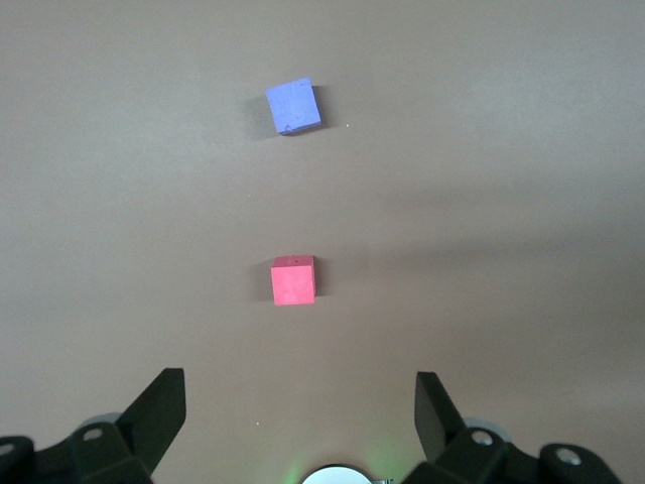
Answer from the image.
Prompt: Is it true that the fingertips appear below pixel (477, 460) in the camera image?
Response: no

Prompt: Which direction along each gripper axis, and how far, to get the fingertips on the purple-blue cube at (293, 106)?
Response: left by 0.033 meters, up by 0.218 meters and forward by 0.381 meters

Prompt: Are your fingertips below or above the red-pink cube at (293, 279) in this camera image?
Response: below

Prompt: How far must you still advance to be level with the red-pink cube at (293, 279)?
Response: 0.412 meters

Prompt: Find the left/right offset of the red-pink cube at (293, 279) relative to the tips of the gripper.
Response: left by 0.037 meters

